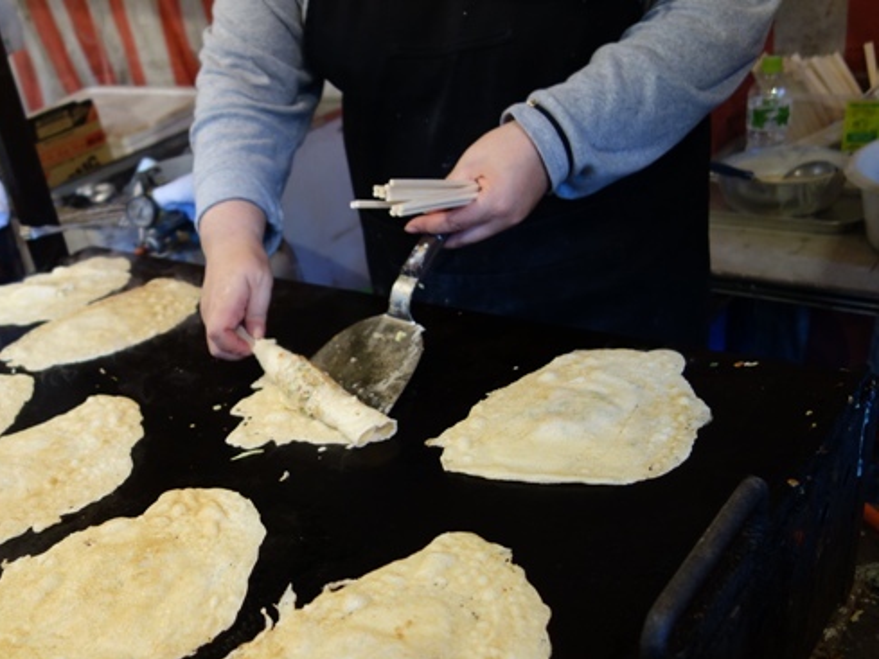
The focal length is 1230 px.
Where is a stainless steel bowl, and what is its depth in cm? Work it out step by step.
Position in the image: (779, 184)
Edge pixels: (716, 182), (845, 180)
Apparent span = sqrt((845 - 716)**2 + (182 - 180)**2) = 129 px
Physical span ~ 19.4 cm
Depth = focal length * physical span / apparent span = 1230 * 19.4 / 129 = 185.0 cm
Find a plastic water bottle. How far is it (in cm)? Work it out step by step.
Position in the image: (768, 105)
Edge pixels: (764, 146), (772, 56)
Apparent span = sqrt((772 - 764)**2 + (146 - 56)**2) = 90 px
Physical span ~ 14.7 cm
Depth = focal length * physical span / apparent span = 1230 * 14.7 / 90 = 200.9 cm
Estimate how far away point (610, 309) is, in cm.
146.3
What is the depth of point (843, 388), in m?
1.177
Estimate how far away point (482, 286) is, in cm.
148.8
